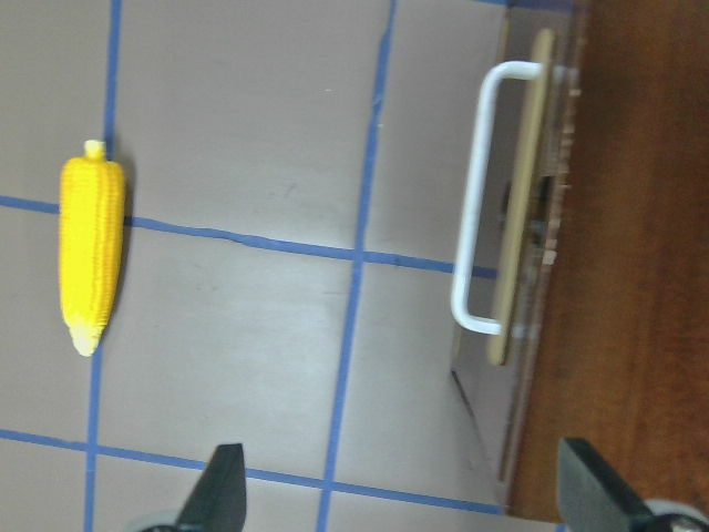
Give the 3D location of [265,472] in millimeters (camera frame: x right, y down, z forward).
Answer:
(-93, 208, 521)

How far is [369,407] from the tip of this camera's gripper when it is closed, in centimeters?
35.5

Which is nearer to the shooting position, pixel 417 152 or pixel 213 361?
pixel 417 152

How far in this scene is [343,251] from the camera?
1.585ft

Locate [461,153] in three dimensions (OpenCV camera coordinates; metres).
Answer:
(0.094, -0.104, 0.466)

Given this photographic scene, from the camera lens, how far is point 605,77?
0.821ft

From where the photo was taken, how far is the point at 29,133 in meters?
0.476

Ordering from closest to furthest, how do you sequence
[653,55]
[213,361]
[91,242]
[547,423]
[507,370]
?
[653,55]
[547,423]
[507,370]
[91,242]
[213,361]

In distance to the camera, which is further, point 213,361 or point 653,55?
point 213,361

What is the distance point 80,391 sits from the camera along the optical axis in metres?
0.513

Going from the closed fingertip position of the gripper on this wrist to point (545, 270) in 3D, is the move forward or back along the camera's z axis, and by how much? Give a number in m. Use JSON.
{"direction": "forward", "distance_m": 0.106}

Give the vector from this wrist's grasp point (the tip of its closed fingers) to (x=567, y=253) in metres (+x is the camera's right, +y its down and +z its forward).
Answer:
(0.096, -0.065, 0.104)

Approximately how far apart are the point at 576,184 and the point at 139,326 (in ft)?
1.364

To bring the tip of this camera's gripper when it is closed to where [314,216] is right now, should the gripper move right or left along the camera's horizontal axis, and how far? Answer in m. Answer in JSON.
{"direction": "left", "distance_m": 0.053}

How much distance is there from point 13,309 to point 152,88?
257mm

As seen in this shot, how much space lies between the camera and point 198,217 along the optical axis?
483 mm

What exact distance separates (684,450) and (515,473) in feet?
0.305

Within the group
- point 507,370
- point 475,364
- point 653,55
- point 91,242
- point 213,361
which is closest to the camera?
point 653,55

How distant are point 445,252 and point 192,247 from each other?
0.240 metres

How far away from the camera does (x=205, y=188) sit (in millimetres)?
478

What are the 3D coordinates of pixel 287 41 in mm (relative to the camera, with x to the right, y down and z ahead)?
(-62, -201, 455)

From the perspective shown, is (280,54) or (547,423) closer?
(547,423)

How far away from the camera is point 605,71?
25.0 cm

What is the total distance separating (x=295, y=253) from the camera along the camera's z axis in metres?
0.485

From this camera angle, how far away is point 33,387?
1.685 feet

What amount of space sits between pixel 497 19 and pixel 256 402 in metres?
0.420

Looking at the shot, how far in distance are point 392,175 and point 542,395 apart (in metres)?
0.257
